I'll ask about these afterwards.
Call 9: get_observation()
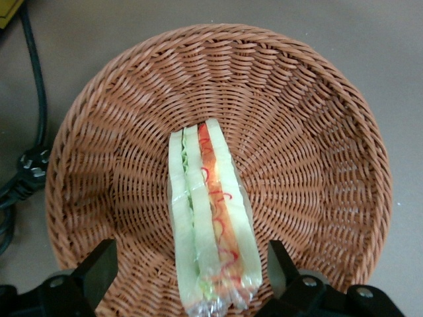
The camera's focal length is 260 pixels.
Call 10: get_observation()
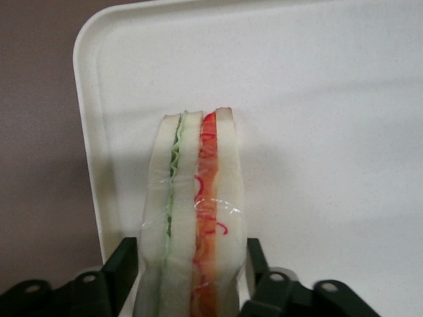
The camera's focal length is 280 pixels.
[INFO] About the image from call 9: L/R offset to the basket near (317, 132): 11.7 cm right.
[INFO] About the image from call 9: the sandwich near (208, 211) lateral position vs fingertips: 0.9 cm right.
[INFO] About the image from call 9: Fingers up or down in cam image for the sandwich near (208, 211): Up.
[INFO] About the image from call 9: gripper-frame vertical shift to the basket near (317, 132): 6.6 cm up.
